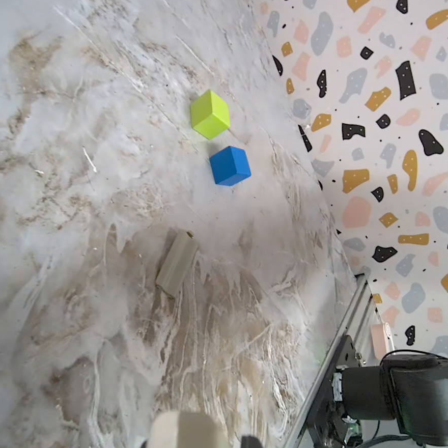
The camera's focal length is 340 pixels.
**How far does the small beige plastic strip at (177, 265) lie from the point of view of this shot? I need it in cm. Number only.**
29.4

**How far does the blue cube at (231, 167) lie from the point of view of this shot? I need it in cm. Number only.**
36.3

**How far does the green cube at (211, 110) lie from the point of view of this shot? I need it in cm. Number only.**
35.3

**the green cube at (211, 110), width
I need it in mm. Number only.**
43

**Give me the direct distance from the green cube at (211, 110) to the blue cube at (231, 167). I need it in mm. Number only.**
58

